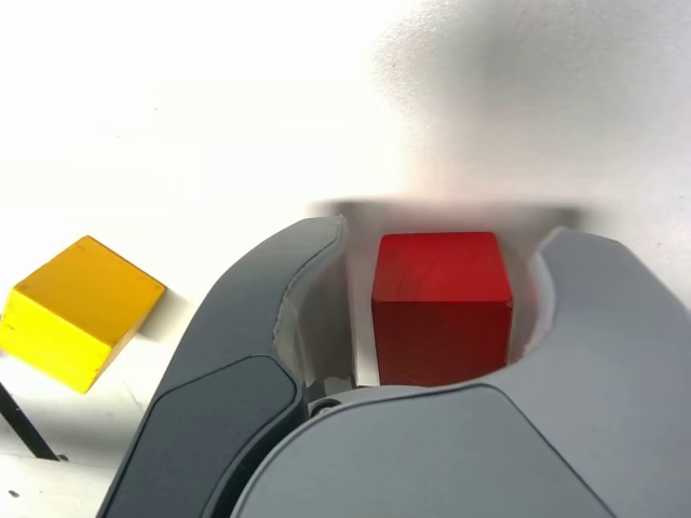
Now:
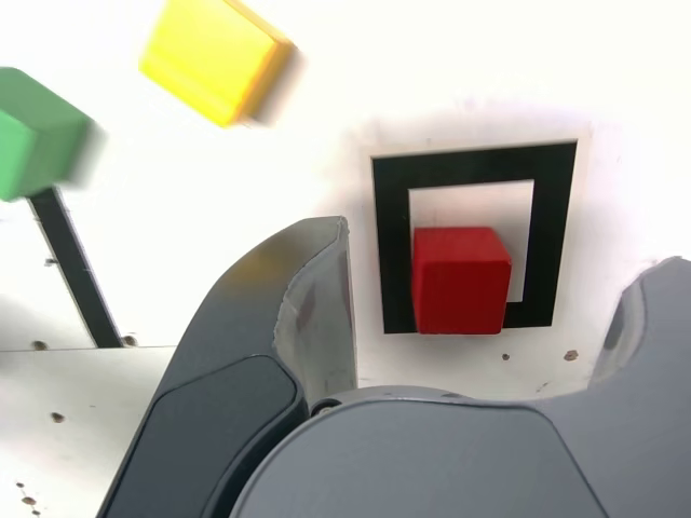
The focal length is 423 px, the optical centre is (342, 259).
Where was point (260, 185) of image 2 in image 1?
[155, 378]
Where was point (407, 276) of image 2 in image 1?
hidden
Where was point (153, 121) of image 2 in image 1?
hidden
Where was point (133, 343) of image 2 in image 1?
[67, 459]
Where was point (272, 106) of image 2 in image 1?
[155, 328]
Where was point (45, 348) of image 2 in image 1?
out of view
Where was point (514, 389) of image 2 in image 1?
out of view
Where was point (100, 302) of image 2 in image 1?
[34, 430]
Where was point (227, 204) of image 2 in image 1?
[128, 386]
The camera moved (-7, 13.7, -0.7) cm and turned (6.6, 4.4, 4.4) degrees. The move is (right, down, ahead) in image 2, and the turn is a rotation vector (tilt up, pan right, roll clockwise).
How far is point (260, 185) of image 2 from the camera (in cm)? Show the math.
In image 1: (155, 378)
Lens distortion: small
With the camera's turn undone = (155, 378) rotated by (-6.6, -4.4, -4.4) degrees = (118, 455)
Shift in y = 455 - 185 = 270 px
Pixels from centre = 455 - 259 = 196 px
Depth = (focal length * move down - pixels from centre * move ahead) / shift = (423 * 13.7 - 196 * (-0.7)) / 270 = (5795.1 - (-137.2)) / 270 = 5932.3 / 270 = 22.0 cm
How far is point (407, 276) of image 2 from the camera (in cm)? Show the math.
In image 1: hidden, so can't triangulate
Depth: about 23.6 cm
